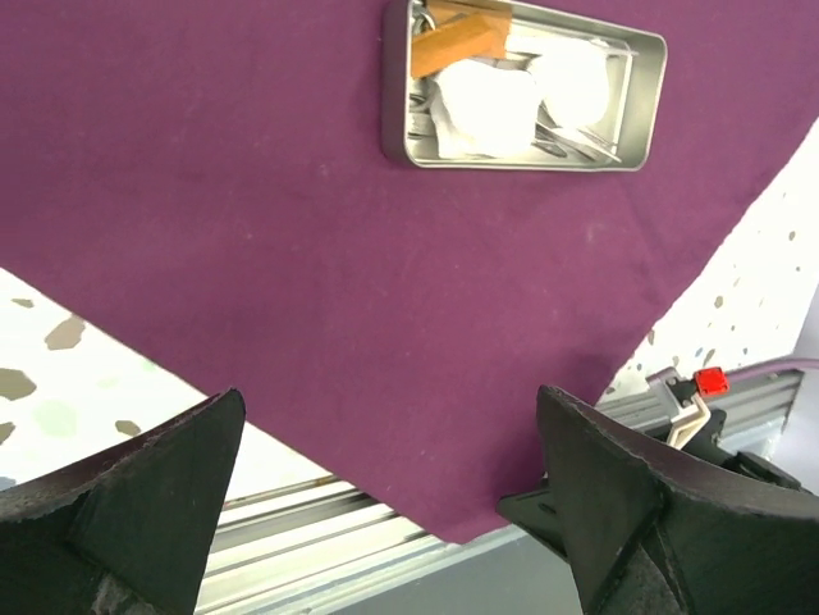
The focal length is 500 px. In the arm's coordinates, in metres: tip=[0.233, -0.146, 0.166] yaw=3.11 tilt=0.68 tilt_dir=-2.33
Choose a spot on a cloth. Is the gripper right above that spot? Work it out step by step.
Cloth: at (202, 195)
Going straight down, the gripper lands at: (266, 270)
Error right in the image ≈ -0.027 m
Error up in the image ≈ 0.042 m
Image right, in the arm's axes = (cos(yaw), sin(yaw)) = (cos(3.11), sin(3.11)) = (-1.000, 0.032)
Image up, in the arm's axes = (-sin(yaw), cos(yaw)) = (-0.032, -1.000)
Move = error right × image right + error up × image up = -0.027 × (-1.000, 0.032) + 0.042 × (-0.032, -1.000) = (0.026, -0.043) m
New position = tip + move = (0.233, -0.146) + (0.026, -0.043) = (0.259, -0.189) m
Length of the move = √(0.026² + (-0.043)²) = 0.050 m
Lined up (within 0.02 m)? 0.050 ≥ 0.02, so no
